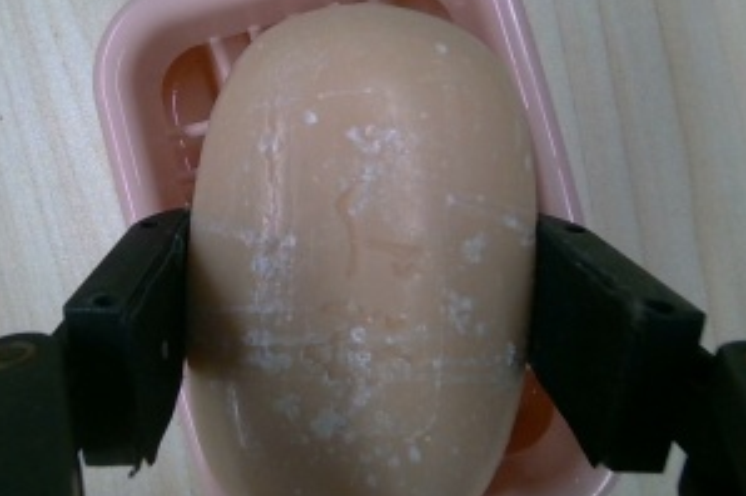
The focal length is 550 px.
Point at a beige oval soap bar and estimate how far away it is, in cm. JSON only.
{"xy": [364, 199], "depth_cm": 7.4}
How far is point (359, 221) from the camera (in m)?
0.073
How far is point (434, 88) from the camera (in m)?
0.076
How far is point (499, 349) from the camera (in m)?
0.078
